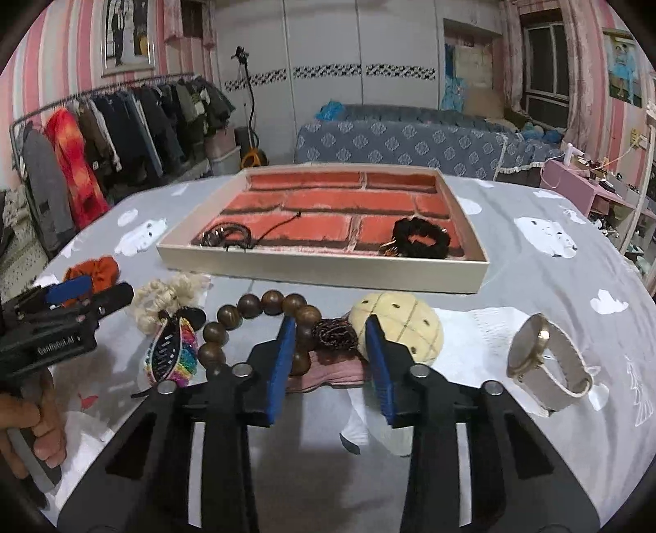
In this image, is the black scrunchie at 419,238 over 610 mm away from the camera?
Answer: no
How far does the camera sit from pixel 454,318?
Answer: 178 mm
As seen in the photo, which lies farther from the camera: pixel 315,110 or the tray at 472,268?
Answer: pixel 315,110
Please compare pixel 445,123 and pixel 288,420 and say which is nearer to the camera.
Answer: pixel 288,420
